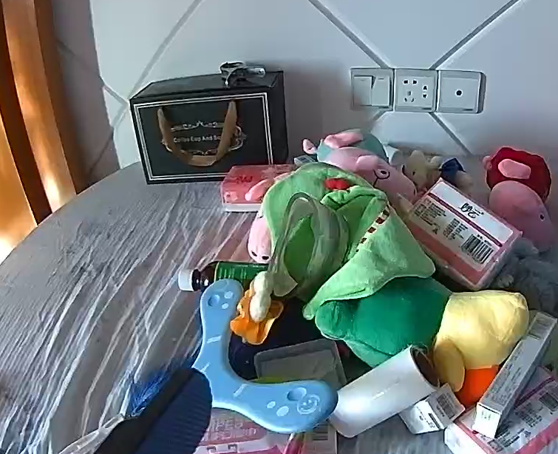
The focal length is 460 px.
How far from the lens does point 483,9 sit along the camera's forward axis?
17.47 inches

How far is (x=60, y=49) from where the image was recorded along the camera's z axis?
0.59 m

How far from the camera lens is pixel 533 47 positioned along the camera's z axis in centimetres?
44.7

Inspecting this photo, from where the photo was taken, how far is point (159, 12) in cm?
53.2

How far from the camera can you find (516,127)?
1.665 feet

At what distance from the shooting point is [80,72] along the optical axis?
24.02 inches

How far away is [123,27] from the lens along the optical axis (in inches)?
21.89

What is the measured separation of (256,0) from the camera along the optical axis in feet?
1.70

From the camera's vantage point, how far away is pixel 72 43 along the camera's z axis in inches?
23.07
